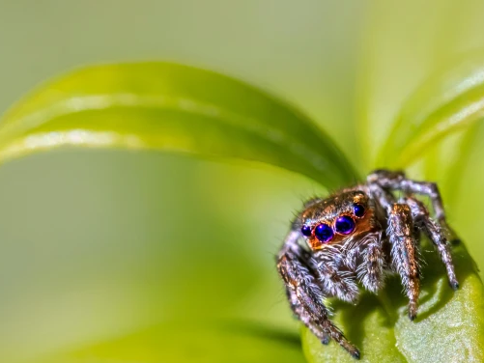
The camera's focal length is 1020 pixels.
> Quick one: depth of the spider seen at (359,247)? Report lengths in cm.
Maybe 4.0 cm.
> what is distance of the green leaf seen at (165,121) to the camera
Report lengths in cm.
It's about 4.0 cm away.
